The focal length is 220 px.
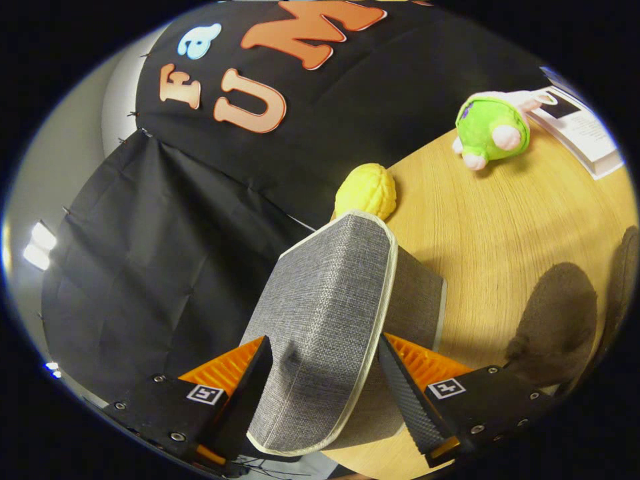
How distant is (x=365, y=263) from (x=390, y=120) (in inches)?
23.34

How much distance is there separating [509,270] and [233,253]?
0.966 m

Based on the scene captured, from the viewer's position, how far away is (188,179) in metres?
0.946

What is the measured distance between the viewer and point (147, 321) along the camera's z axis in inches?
27.21

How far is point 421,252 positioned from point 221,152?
0.984m

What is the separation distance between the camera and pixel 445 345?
0.196 meters

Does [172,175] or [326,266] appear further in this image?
[172,175]

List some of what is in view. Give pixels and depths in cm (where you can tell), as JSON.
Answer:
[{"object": "yellow knobbly toy", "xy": [364, 189], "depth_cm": 43.1}, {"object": "storage box", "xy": [416, 293], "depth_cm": 20.5}, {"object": "white booklet", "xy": [583, 130]}, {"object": "green plush toy", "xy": [489, 130]}, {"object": "wooden table", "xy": [509, 220], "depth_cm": 20.7}]

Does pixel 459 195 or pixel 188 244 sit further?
pixel 188 244

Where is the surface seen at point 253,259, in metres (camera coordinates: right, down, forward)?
(-0.307, 0.101, 0.965)

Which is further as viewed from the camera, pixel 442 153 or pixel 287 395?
pixel 442 153

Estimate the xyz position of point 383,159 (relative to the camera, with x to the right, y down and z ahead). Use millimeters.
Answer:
(214, -318, 684)

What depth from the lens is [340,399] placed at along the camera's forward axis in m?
0.116

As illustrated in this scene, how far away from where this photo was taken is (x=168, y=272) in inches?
31.34

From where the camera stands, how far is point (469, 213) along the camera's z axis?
282mm

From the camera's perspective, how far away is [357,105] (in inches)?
20.92

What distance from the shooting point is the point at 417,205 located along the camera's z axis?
1.349 ft

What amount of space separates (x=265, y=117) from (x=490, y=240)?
2.616ft
